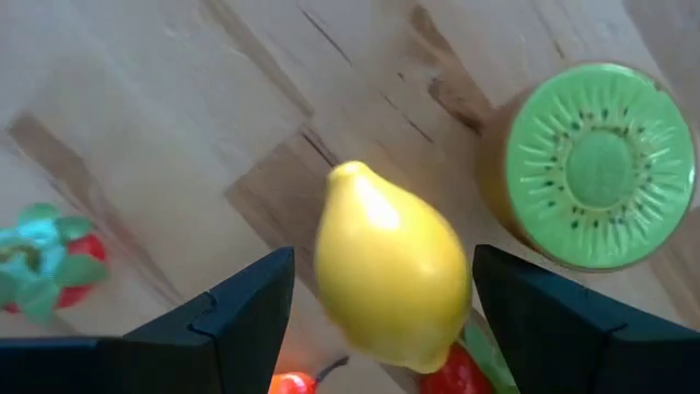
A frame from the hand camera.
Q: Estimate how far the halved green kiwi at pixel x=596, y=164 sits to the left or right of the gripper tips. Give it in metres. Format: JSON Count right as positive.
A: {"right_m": 0.044}
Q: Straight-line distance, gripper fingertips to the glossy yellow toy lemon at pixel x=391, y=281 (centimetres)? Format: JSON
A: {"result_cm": 2.7}
